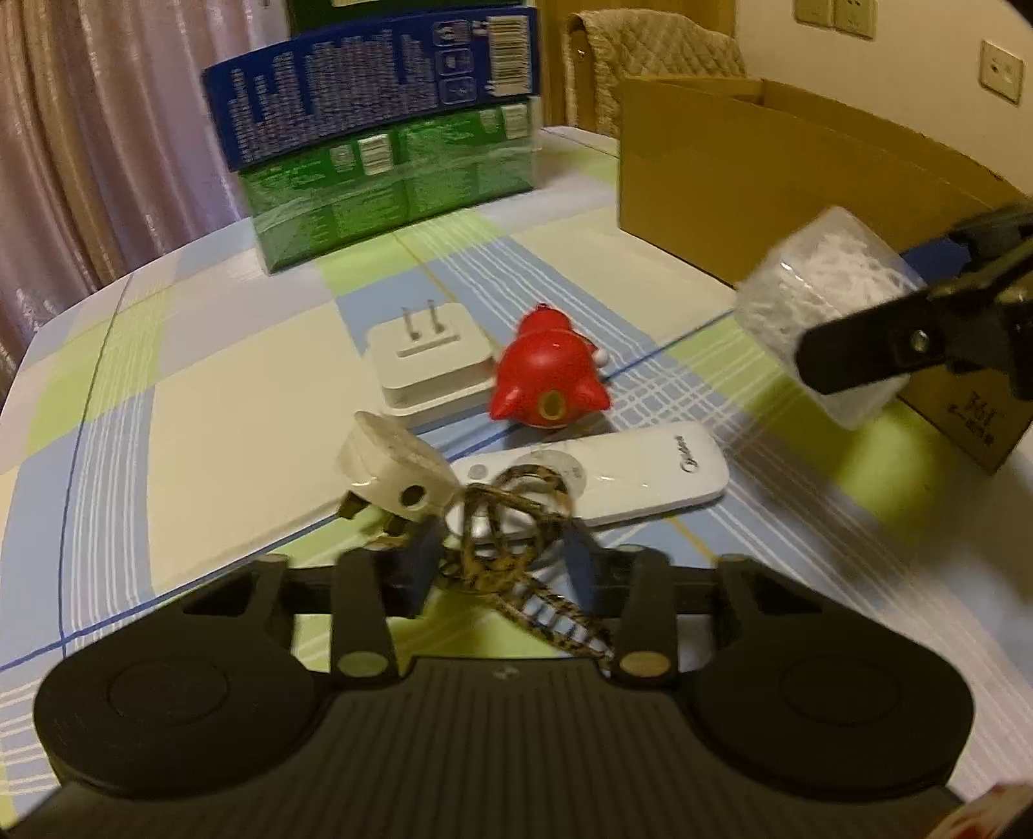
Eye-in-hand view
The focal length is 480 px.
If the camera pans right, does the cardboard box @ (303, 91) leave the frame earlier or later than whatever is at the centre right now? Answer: Earlier
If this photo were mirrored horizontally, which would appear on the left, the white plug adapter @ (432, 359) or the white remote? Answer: The white remote
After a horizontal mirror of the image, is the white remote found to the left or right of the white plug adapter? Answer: Left
